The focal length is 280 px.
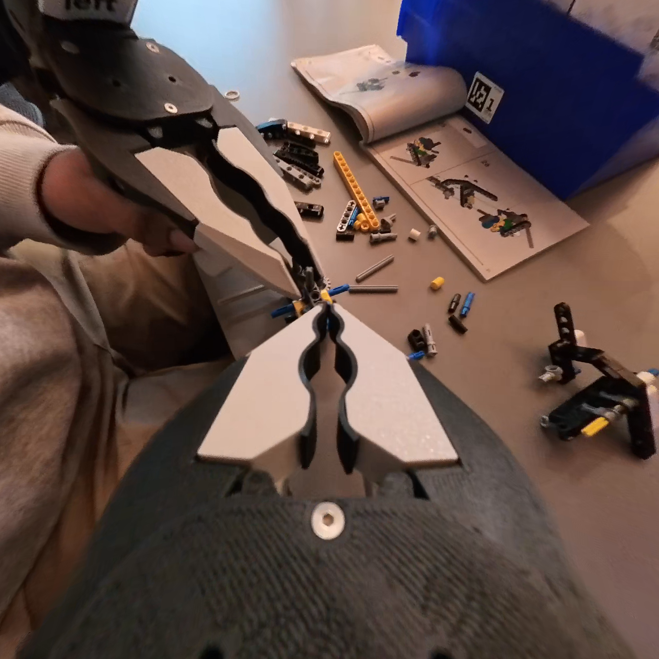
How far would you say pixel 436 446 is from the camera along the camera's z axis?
6.7cm

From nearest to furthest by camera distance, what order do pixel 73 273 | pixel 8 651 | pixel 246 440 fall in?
pixel 246 440
pixel 8 651
pixel 73 273

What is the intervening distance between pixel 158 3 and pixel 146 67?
46.8cm

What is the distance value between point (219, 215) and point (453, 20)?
0.33 meters

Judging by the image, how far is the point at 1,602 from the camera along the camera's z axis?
0.17 meters

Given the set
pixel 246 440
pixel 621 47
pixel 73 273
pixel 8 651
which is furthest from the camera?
pixel 73 273

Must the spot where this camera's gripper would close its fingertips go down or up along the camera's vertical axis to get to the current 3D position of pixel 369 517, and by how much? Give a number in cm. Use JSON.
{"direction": "down", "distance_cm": 4.9}

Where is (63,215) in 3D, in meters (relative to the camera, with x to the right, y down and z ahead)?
(-0.173, -0.074, 0.179)

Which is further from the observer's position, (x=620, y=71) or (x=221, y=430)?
(x=620, y=71)

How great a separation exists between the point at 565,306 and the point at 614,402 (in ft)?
0.21

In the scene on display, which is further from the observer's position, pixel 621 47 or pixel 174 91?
pixel 621 47

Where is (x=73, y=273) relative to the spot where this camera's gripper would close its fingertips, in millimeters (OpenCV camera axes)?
(-257, -42, 125)

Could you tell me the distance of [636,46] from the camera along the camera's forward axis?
0.18m

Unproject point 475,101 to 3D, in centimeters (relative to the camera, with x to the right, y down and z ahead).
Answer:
(15.5, -24.2, 29.4)

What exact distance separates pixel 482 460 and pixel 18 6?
253 millimetres

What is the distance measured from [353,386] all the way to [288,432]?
0.079 ft

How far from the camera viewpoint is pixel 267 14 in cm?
40.8

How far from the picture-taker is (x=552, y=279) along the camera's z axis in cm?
23.2

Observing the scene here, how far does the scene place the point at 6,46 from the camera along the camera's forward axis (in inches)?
27.44

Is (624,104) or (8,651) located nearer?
(8,651)

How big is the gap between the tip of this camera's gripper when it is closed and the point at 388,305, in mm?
80

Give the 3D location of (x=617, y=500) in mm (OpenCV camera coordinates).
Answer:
(174, 103, 166)

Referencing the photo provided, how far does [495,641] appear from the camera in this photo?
1.48 inches

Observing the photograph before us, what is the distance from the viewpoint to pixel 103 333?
0.28 meters

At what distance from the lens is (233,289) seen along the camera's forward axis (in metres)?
0.22

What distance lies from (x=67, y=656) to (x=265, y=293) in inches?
7.73

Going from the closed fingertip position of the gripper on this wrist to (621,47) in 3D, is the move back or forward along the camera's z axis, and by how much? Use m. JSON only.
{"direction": "forward", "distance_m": 0.033}
